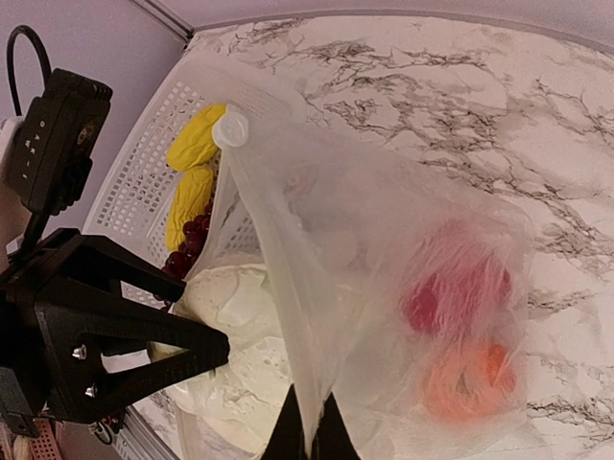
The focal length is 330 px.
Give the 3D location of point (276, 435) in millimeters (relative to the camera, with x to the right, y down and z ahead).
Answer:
(-5, 49, 67)

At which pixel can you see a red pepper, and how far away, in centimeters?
(450, 287), 25.6 centimeters

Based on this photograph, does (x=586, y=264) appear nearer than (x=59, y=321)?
No

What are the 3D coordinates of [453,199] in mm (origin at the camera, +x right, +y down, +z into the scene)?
(144, -26, 287)

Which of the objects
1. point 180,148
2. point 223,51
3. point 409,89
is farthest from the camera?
point 223,51

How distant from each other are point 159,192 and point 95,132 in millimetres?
394

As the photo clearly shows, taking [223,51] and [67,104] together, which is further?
[223,51]

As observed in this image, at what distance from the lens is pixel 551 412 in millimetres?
204

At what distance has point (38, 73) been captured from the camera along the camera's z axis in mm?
450

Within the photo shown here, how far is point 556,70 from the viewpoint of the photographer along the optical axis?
0.255 metres

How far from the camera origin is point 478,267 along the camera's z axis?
9.98 inches

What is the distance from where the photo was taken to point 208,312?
0.136m

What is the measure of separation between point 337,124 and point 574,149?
0.267 m

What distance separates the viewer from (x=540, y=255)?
243 mm

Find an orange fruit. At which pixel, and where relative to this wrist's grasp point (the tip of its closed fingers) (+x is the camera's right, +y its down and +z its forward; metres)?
(465, 379), offset (0.139, 0.076, 0.141)

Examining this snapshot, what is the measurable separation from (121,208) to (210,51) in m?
0.339

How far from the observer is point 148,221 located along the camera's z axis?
50.3 centimetres

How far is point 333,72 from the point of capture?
0.399 m

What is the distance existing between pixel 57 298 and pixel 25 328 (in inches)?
0.83
